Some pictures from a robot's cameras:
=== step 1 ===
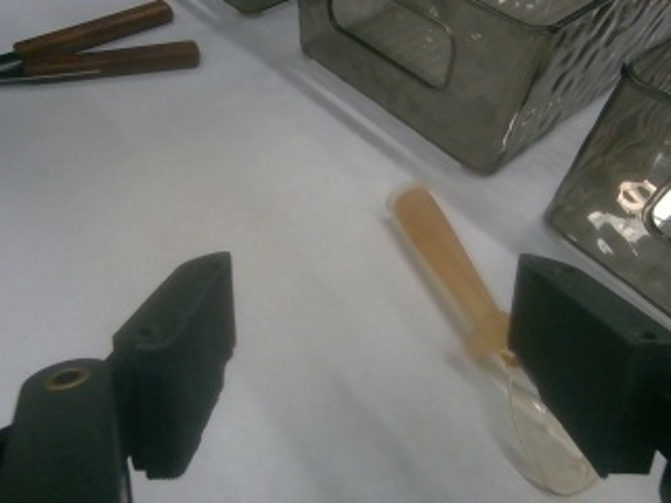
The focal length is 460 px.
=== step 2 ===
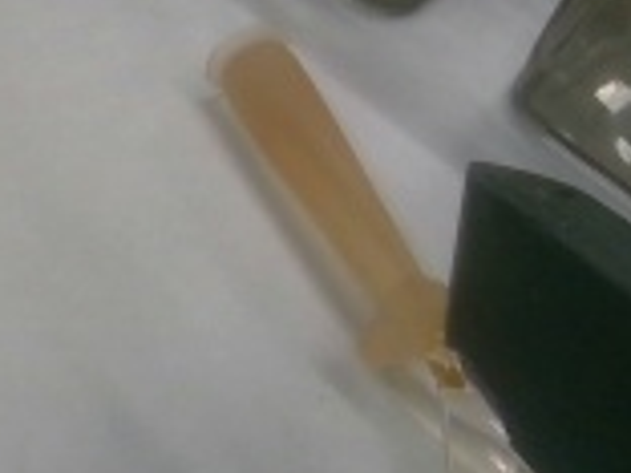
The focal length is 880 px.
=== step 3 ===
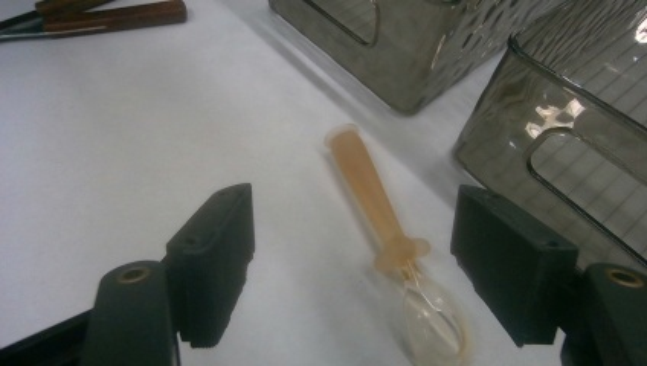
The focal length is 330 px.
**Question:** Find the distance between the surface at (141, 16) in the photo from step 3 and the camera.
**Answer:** 0.239 meters

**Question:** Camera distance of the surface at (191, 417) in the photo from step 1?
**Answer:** 0.074 meters

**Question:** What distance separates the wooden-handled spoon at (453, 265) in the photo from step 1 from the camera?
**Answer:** 0.180 meters

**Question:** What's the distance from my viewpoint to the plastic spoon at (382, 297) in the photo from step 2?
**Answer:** 0.175 meters

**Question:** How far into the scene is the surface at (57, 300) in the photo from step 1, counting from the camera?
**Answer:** 0.180 meters

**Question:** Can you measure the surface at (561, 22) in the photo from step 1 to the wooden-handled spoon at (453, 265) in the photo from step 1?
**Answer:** 0.098 meters

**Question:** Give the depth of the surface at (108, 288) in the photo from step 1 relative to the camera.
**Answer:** 0.184 meters

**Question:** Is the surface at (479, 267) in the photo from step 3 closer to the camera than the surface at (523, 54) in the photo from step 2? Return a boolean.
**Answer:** true

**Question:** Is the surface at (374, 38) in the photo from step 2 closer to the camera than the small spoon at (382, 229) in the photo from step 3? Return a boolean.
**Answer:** false

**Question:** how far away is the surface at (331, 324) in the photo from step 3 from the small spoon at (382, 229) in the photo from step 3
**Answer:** 0.049 meters

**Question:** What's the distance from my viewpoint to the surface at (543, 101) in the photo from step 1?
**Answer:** 0.207 meters

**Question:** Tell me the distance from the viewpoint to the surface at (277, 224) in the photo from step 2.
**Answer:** 0.192 meters

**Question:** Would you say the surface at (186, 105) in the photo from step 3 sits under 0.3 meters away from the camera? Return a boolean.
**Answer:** true

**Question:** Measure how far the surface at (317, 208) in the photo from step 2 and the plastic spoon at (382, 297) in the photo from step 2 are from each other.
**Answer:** 0.023 meters

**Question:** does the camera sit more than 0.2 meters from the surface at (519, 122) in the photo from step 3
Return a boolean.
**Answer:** false

